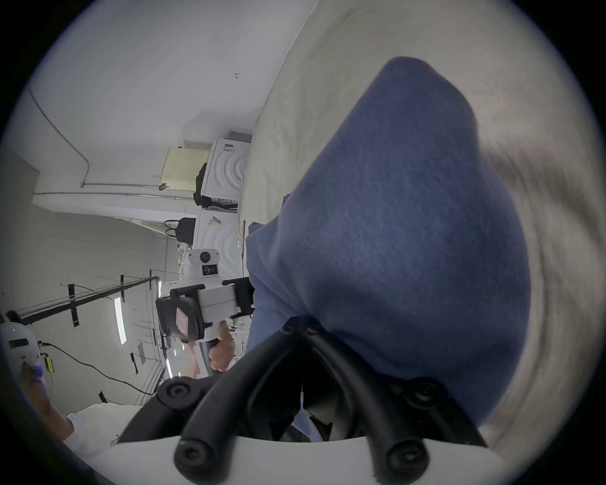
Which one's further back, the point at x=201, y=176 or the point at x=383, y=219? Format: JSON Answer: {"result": "point at x=201, y=176"}
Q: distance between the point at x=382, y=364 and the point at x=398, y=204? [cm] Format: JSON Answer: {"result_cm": 7.3}
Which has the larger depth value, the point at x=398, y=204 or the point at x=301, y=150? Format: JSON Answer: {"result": "point at x=301, y=150"}
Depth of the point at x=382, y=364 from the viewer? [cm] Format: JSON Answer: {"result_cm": 6.7}
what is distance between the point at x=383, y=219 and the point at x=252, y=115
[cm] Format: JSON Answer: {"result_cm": 158.3}
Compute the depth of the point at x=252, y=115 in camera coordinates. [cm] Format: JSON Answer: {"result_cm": 118.5}
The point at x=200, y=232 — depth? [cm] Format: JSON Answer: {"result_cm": 118.2}
